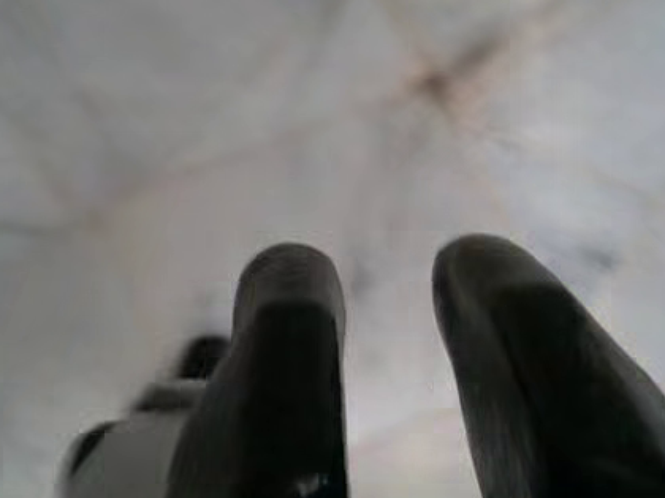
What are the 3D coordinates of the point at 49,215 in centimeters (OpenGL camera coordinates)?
(-28.0, 3.3, -62.1)

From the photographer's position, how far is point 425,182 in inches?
25.89

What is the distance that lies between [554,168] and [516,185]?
0.045 m

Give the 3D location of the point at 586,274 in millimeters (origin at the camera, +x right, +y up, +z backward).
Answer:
(264, -27, -675)

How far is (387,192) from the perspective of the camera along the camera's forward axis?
25.74 inches

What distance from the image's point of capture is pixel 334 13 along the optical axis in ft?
2.133

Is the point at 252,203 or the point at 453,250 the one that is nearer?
the point at 453,250

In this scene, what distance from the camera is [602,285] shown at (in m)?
0.676

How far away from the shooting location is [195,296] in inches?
24.98

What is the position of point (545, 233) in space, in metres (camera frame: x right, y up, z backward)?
(0.220, 0.016, -0.670)

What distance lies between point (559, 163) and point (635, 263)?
13.3 centimetres

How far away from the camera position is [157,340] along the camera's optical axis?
0.631m

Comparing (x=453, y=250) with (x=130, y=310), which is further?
(x=130, y=310)

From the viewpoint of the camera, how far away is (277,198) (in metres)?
0.643

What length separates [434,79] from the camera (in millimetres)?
659

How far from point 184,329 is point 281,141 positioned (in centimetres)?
21.2

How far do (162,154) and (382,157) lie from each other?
22.1 cm

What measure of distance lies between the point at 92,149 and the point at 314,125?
22.2 cm

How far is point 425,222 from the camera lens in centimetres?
65.8

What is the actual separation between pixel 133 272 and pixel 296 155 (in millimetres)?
201

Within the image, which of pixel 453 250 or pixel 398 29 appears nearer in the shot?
pixel 453 250
